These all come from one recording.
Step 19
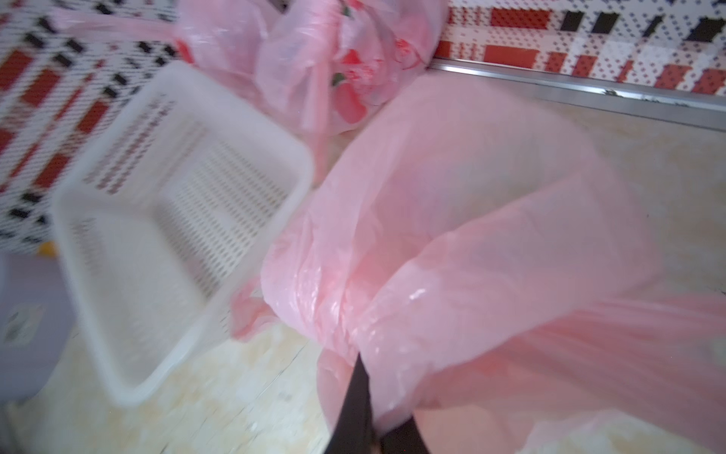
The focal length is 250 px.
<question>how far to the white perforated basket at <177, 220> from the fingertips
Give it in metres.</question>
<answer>0.420 meters</answer>
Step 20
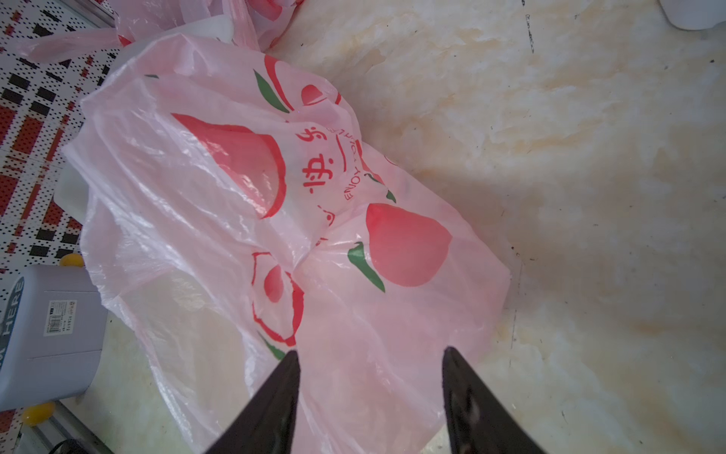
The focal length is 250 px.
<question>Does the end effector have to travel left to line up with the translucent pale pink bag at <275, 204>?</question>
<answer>Yes</answer>
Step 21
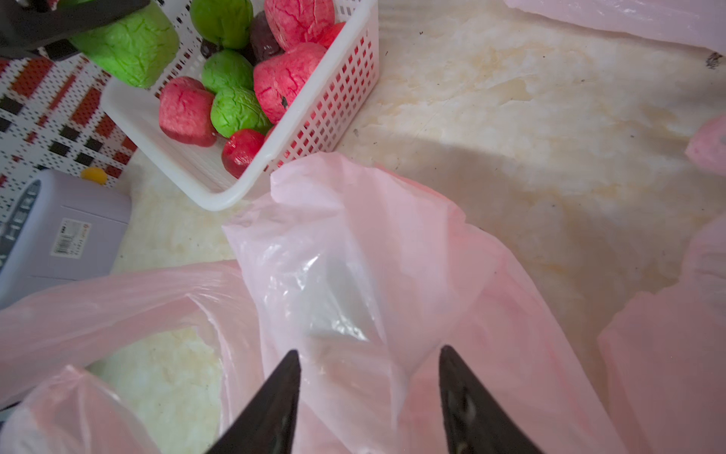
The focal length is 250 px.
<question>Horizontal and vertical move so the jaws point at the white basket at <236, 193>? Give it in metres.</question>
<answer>Left: 0.101 meters; up: 0.020 meters</answer>
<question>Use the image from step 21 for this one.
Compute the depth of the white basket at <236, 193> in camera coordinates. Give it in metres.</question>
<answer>0.200 meters</answer>
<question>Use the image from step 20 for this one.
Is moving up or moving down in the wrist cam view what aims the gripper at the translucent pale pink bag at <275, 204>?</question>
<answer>Up</answer>
